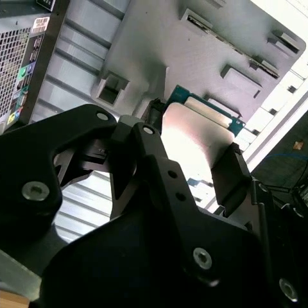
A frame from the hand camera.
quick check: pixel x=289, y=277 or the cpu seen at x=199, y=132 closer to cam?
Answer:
pixel x=289, y=277
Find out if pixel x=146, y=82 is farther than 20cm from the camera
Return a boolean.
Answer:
true
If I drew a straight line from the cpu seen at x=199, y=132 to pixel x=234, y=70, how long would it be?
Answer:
21.0cm
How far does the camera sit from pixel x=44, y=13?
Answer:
28.4cm
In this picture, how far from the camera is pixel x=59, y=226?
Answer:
51.0cm
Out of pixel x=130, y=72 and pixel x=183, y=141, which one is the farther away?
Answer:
pixel x=130, y=72
